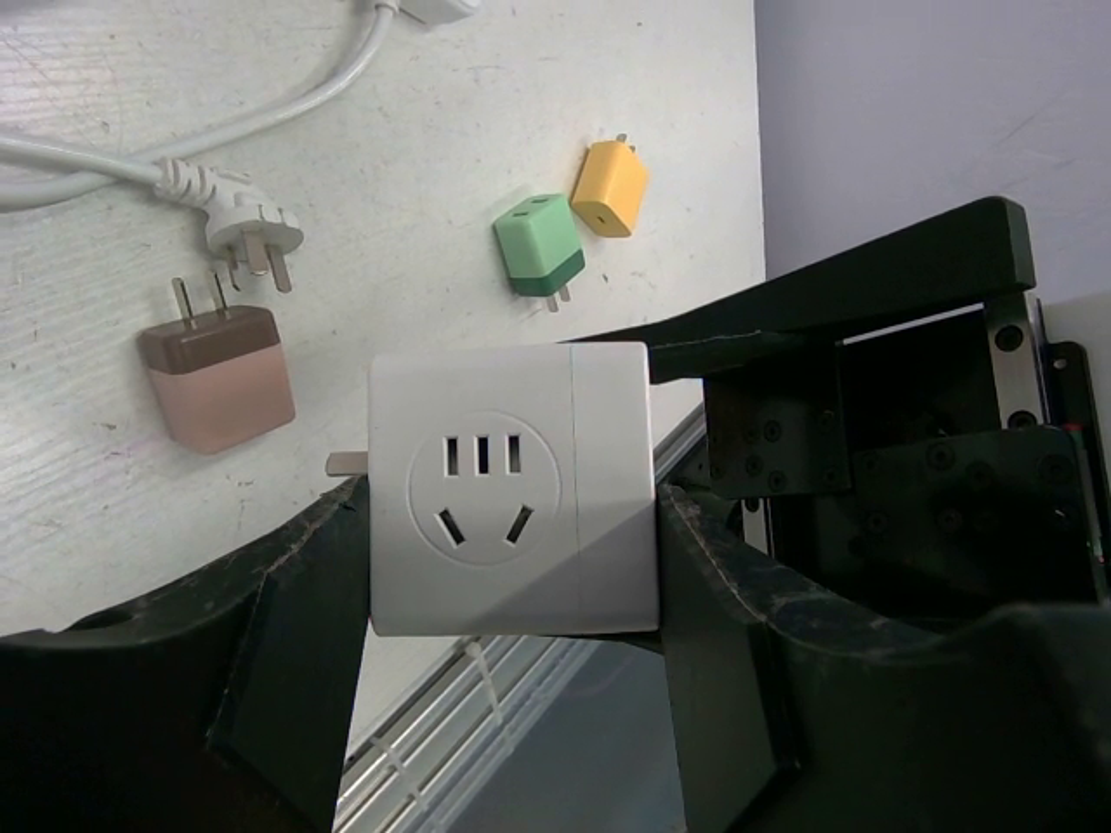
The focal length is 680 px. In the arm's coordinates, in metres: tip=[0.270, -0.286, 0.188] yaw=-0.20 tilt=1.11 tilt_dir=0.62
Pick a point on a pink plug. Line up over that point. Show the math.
Pink plug: pixel (216, 373)
Where the gripper would land: (187, 428)
Offset right in the image ≈ 0.007 m
Offset up in the image ≈ 0.019 m
Image right, in the arm's axes = (cos(yaw), sin(yaw)) = (cos(-0.20), sin(-0.20)) = (0.980, -0.199)
Image up, in the arm's axes = (-sin(yaw), cos(yaw)) = (0.199, 0.980)
Move = offset right × image right + offset up × image up = 0.007 × (0.980, -0.199) + 0.019 × (0.199, 0.980) = (0.011, 0.017) m
Target = tip + move = (0.270, -0.286) + (0.011, 0.017) = (0.281, -0.269) m
Length of the move = √(0.011² + 0.017²) = 0.02025 m
Lined up before the move (within 0.02 m)? 0.02025 ≥ 0.02, so no
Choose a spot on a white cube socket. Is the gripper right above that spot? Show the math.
White cube socket: pixel (512, 486)
Where the gripper would land: (187, 428)
Offset right in the image ≈ -0.011 m (measured parallel to the ground, though from here the point appears right of the landing spot)
Offset up in the image ≈ 0.006 m (measured parallel to the ground, though from here the point appears below the landing spot)
Image right, in the arm's axes = (cos(yaw), sin(yaw)) = (cos(-0.20), sin(-0.20)) = (0.980, -0.199)
Image up, in the arm's axes = (-sin(yaw), cos(yaw)) = (0.199, 0.980)
Move = offset right × image right + offset up × image up = -0.011 × (0.980, -0.199) + 0.006 × (0.199, 0.980) = (-0.010, 0.008) m
Target = tip + move = (0.270, -0.286) + (-0.010, 0.008) = (0.260, -0.278) m
Length of the move = √((-0.010)² + 0.008²) = 0.013 m
Lined up (within 0.02 m)? 0.013 < 0.02, so yes
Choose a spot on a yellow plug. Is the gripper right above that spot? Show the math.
Yellow plug: pixel (610, 186)
Where the gripper would land: (187, 428)
Offset right in the image ≈ 0.250 m
Offset up in the image ≈ 0.111 m
Image right, in the arm's axes = (cos(yaw), sin(yaw)) = (cos(-0.20), sin(-0.20)) = (0.980, -0.199)
Image up, in the arm's axes = (-sin(yaw), cos(yaw)) = (0.199, 0.980)
Move = offset right × image right + offset up × image up = 0.250 × (0.980, -0.199) + 0.111 × (0.199, 0.980) = (0.267, 0.059) m
Target = tip + move = (0.270, -0.286) + (0.267, 0.059) = (0.537, -0.227) m
Length of the move = √(0.267² + 0.059²) = 0.273 m
Lined up (within 0.02 m)? 0.273 ≥ 0.02, so no
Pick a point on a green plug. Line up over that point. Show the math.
Green plug: pixel (542, 249)
Where the gripper would land: (187, 428)
Offset right in the image ≈ 0.188 m
Offset up in the image ≈ 0.071 m
Image right, in the arm's axes = (cos(yaw), sin(yaw)) = (cos(-0.20), sin(-0.20)) = (0.980, -0.199)
Image up, in the arm's axes = (-sin(yaw), cos(yaw)) = (0.199, 0.980)
Move = offset right × image right + offset up × image up = 0.188 × (0.980, -0.199) + 0.071 × (0.199, 0.980) = (0.198, 0.032) m
Target = tip + move = (0.270, -0.286) + (0.198, 0.032) = (0.468, -0.254) m
Length of the move = √(0.198² + 0.032²) = 0.201 m
Lined up before the move (within 0.02 m)? 0.201 ≥ 0.02, so no
